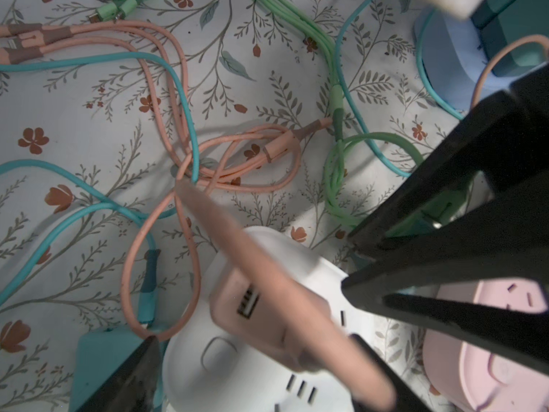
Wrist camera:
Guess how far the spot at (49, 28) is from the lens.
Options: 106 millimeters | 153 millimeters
153 millimeters
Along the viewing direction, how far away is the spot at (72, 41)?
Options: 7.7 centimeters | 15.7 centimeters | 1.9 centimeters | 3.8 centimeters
15.7 centimeters
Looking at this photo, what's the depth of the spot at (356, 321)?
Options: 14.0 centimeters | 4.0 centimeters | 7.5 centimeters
14.0 centimeters
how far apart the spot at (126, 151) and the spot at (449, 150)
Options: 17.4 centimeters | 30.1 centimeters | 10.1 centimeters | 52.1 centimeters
17.4 centimeters
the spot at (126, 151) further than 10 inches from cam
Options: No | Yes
No
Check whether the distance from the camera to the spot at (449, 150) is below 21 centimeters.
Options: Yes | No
Yes
